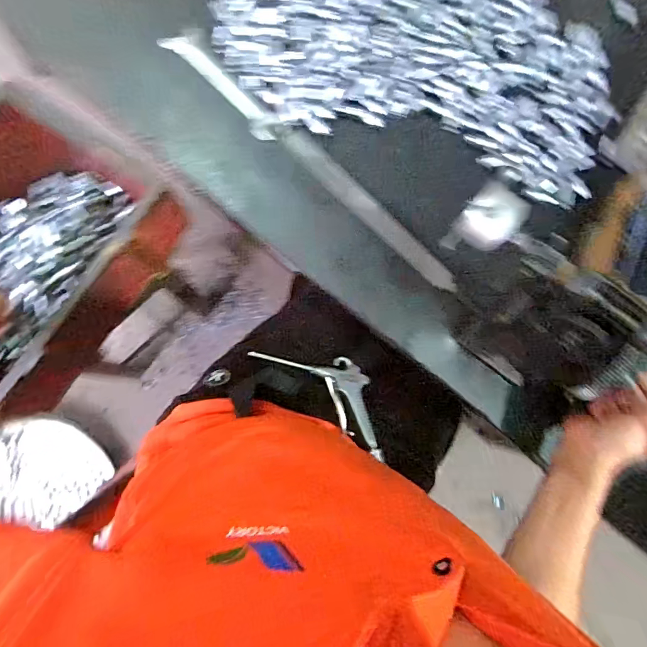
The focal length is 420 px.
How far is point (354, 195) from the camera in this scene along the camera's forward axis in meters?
0.49

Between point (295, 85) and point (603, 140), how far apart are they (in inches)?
15.85

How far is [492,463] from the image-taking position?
1083mm

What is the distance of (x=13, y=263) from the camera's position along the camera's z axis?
56.3 centimetres

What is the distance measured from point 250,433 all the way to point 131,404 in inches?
27.64

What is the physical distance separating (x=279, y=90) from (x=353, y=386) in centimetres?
38.3

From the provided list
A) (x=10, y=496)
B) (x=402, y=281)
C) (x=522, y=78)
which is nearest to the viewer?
(x=402, y=281)

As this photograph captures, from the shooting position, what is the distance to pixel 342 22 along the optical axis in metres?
0.48

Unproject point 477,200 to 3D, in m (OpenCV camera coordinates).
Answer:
(0.116, -0.092, 0.318)

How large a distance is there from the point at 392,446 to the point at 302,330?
20.9 centimetres

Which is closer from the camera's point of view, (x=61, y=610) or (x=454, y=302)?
(x=61, y=610)

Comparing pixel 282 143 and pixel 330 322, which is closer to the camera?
pixel 282 143

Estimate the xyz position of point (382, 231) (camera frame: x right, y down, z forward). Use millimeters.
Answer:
(68, -106, 488)

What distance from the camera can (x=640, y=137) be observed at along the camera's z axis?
496mm

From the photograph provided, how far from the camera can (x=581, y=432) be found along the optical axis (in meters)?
0.42

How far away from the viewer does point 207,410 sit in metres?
0.51

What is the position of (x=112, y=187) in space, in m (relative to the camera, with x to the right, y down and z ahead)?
(-0.326, -0.210, 0.652)

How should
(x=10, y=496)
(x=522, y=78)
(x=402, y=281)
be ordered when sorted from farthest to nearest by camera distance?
(x=10, y=496), (x=522, y=78), (x=402, y=281)

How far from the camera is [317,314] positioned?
2.002 feet

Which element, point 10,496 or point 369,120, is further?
point 10,496

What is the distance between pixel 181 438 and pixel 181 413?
0.06 m

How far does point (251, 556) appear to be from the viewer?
0.685ft

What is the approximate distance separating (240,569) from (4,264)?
0.58 m
